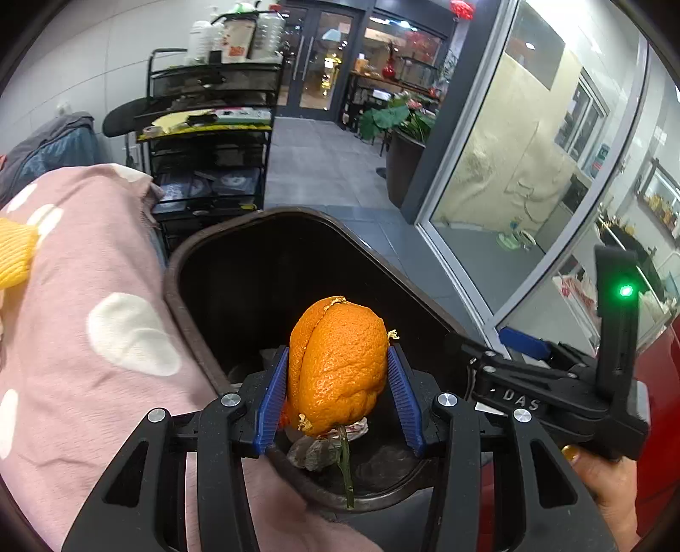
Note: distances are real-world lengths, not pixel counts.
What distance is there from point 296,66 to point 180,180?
376.9cm

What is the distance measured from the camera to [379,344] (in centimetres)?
11.2

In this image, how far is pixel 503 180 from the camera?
144.6 centimetres

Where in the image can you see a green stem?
(346, 463)

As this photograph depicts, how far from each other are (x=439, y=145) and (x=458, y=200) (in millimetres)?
402

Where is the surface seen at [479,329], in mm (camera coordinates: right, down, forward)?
(680, 217, 1146)

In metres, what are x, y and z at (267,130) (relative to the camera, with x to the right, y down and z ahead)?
(-0.164, -0.343, 0.490)

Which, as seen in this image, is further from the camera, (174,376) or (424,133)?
(424,133)

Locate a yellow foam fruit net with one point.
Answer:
[15,259]

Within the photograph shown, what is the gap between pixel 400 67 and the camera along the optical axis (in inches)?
116.93

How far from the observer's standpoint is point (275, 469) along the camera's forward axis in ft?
0.414

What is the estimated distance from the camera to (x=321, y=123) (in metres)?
3.530

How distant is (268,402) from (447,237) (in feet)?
5.264

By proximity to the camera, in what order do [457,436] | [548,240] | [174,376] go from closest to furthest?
1. [457,436]
2. [174,376]
3. [548,240]

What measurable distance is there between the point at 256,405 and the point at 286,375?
31 millimetres

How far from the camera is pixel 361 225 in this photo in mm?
1527

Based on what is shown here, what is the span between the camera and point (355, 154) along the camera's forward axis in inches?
108.28

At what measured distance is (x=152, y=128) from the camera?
0.386 m

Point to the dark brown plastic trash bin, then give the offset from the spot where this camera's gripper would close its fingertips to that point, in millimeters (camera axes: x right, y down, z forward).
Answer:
(204,251), offset (-145, -71, 118)

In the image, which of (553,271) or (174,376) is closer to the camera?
(174,376)
